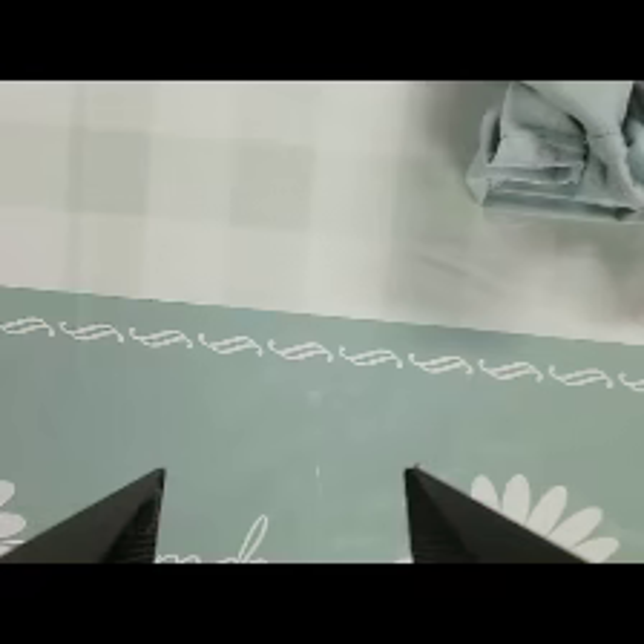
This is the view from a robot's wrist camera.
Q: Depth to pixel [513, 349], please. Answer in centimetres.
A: 33.3 cm
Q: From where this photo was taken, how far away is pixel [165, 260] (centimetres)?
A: 33.2 cm
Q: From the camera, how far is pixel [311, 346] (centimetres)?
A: 33.6 cm
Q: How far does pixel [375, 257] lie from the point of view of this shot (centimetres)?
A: 32.8 cm
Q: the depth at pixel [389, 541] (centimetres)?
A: 34.8 cm
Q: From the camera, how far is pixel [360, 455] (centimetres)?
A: 34.3 cm
